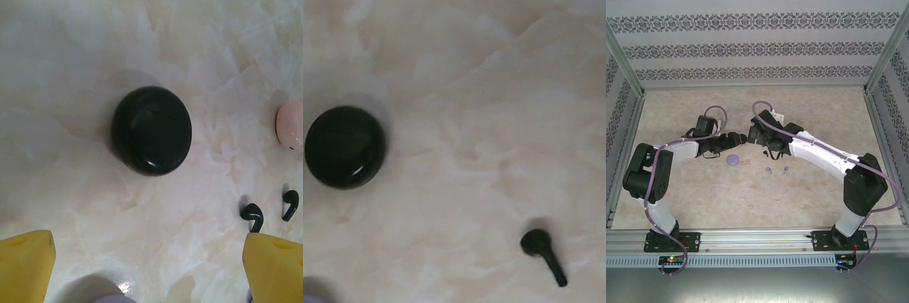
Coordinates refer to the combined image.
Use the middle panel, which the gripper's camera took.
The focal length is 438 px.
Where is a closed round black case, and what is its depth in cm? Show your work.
Pixel: (344, 146)
Edges: (345, 105), (345, 189)
Apparent size = 189 − 105 = 84 px
Real size ≈ 4.8 cm
Depth = focal length × real size ÷ apparent size = 438 × 4.8 ÷ 84 = 25.0 cm
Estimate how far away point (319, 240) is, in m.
0.263
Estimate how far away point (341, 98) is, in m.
0.274
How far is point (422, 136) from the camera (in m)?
0.257
